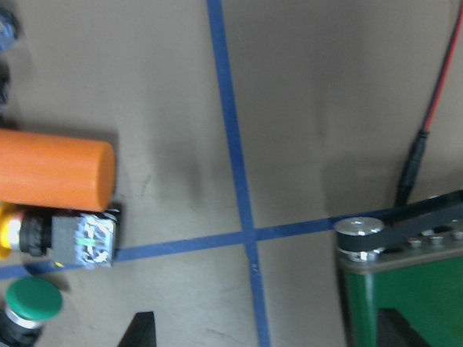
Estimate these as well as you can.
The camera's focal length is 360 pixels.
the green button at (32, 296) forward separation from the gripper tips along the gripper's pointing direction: 8.7 cm.
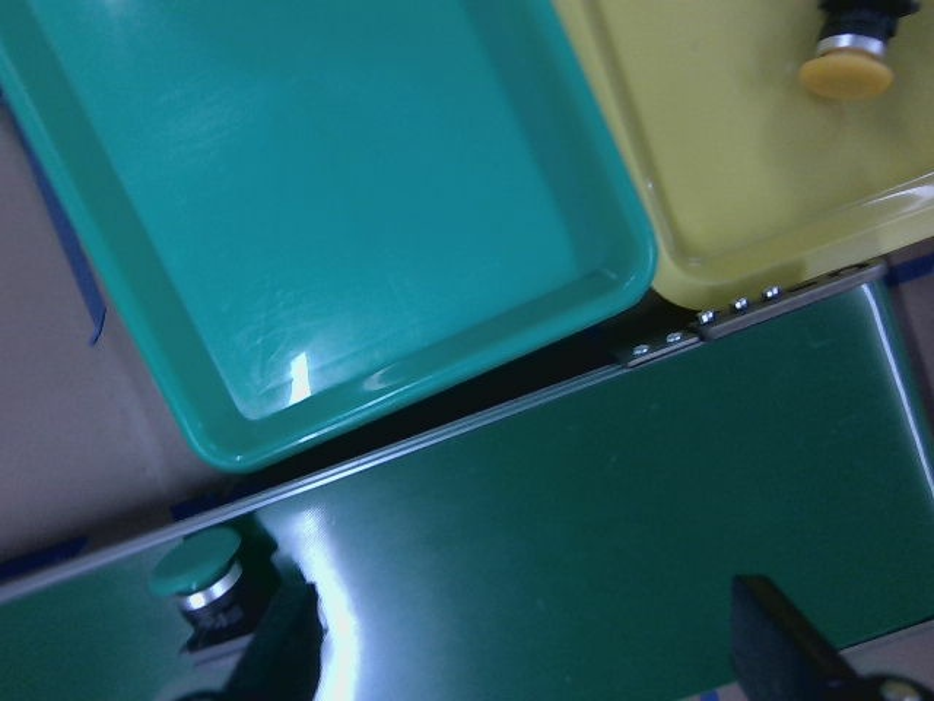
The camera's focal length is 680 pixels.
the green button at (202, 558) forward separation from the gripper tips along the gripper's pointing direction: 13.1 cm.
